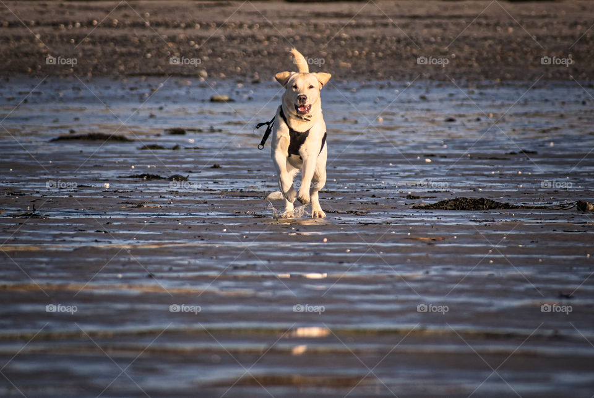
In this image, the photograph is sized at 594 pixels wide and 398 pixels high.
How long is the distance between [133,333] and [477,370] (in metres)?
2.05

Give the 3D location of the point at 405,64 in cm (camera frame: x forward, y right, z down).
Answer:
(3597, 413, -513)

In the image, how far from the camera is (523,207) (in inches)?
431

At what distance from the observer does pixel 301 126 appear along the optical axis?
10211mm

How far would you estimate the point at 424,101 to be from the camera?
88.5 feet

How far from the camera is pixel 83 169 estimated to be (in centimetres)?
1437

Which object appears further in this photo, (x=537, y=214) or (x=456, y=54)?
(x=456, y=54)

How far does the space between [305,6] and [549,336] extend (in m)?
54.6

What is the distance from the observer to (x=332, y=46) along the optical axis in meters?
39.9

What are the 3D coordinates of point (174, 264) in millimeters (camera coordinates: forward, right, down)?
(7711, -1002, 535)

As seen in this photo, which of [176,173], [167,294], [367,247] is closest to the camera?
[167,294]

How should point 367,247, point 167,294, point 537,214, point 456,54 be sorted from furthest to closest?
point 456,54, point 537,214, point 367,247, point 167,294

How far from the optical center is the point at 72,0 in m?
57.4

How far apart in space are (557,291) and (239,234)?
3.38m

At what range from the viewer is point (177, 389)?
4754 millimetres

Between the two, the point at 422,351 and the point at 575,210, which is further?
the point at 575,210

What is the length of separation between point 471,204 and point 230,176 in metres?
4.28

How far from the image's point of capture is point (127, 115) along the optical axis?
23.2 meters

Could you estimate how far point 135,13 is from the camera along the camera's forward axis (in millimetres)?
52312

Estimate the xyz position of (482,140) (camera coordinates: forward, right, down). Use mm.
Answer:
(18484, 3637, -1138)

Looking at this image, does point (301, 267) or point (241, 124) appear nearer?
point (301, 267)

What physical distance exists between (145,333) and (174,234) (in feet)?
11.3

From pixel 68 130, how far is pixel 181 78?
45.3 ft
